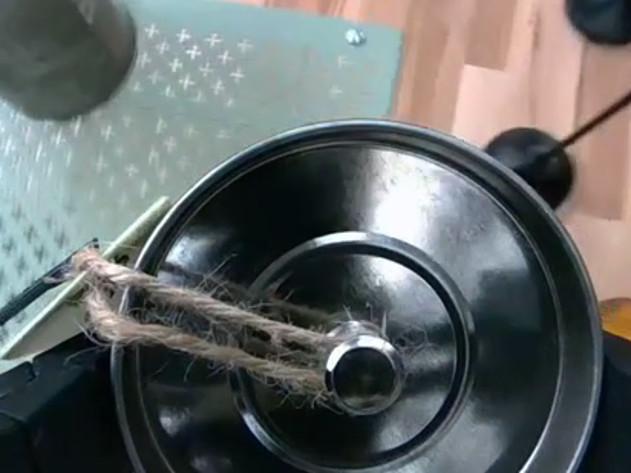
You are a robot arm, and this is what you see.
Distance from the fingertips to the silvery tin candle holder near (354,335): three centimetres.
